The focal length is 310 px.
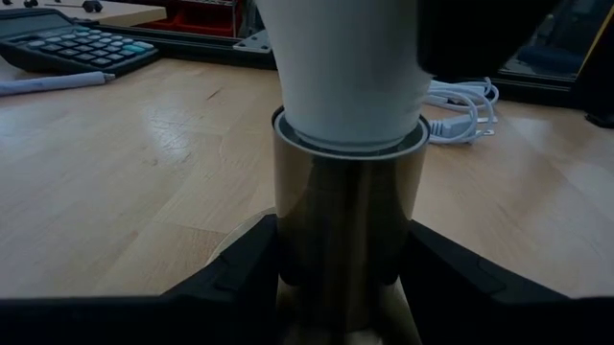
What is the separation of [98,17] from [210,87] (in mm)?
486

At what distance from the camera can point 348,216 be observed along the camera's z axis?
73 millimetres

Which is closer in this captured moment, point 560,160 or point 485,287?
point 485,287

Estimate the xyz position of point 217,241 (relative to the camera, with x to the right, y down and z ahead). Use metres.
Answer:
(-0.044, 0.032, 0.148)

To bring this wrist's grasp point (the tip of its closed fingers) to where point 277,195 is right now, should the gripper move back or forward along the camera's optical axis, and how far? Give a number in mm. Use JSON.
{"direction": "back", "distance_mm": 26}

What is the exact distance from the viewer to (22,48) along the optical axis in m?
0.311

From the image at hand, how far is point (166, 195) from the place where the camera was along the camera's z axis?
173mm

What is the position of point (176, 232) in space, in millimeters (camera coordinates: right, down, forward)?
(-65, 28, 150)

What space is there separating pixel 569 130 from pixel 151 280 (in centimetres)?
38.1

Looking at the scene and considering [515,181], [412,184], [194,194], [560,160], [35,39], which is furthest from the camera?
[35,39]

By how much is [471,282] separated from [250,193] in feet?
0.451

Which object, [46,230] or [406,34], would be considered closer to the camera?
[406,34]

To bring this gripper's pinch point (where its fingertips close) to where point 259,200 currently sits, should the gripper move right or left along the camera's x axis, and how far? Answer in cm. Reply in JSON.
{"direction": "left", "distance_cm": 3.8}

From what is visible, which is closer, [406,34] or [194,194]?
[406,34]

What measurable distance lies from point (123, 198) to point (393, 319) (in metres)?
0.149

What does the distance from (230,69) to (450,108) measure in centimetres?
26.3

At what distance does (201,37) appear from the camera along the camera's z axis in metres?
0.436

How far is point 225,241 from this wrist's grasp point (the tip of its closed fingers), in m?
0.064

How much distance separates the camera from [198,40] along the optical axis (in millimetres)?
435

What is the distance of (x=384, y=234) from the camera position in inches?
3.10

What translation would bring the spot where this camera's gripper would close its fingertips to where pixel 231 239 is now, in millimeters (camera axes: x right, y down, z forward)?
(-48, 12, 40)

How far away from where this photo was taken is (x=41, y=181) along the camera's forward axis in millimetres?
174

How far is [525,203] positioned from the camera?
0.639ft

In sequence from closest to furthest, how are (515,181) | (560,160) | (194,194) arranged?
(194,194), (515,181), (560,160)

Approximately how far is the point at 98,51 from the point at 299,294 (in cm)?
38.4

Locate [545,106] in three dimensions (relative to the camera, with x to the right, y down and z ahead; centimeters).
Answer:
(28.2, -8.1, 36.7)

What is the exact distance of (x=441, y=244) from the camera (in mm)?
80
